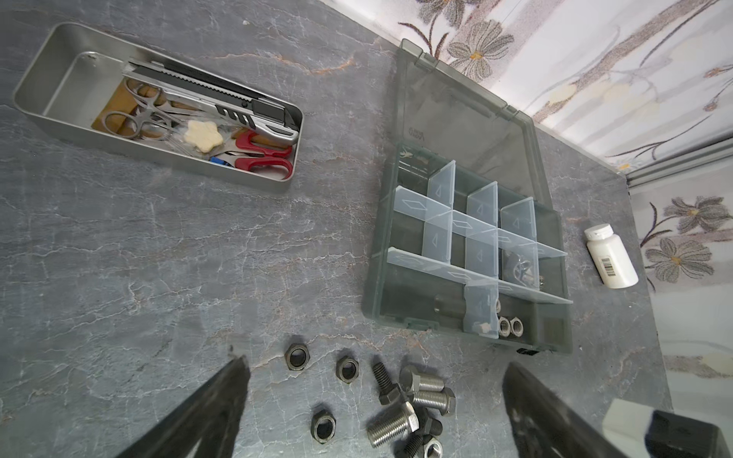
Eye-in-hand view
Q1. Suppose the camera sits at the origin with axes x forward, y left, z up. Where, in centimeters, is the silver nut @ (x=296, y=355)?
A1. (24.4, 7.3, -11.5)

